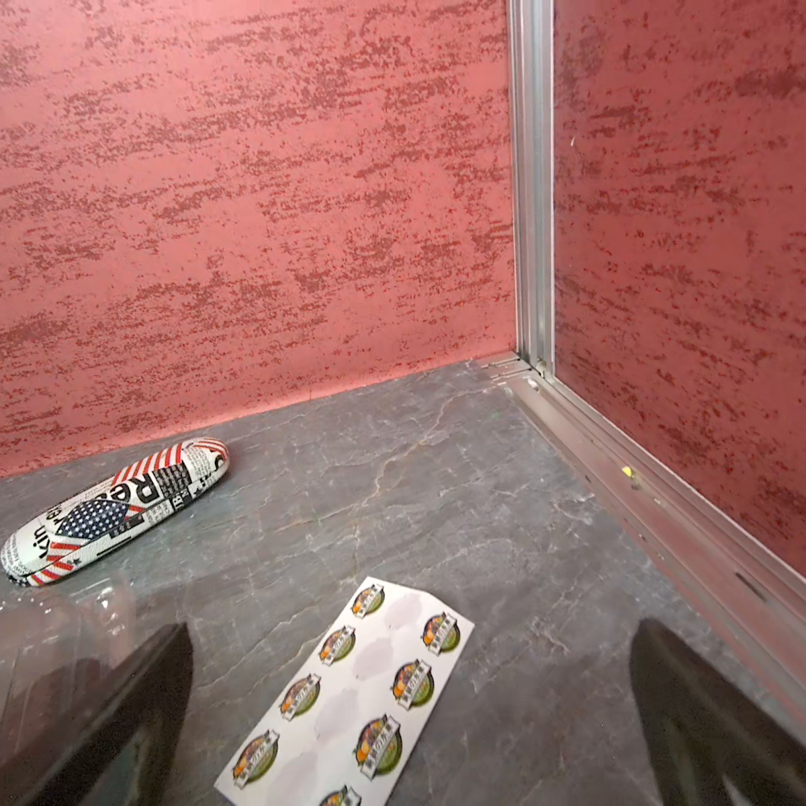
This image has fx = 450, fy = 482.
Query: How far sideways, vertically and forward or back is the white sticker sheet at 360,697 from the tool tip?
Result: From the current fingertip position, the white sticker sheet at 360,697 is reached by moving 1 inch to the left, 5 inches down and 3 inches forward.
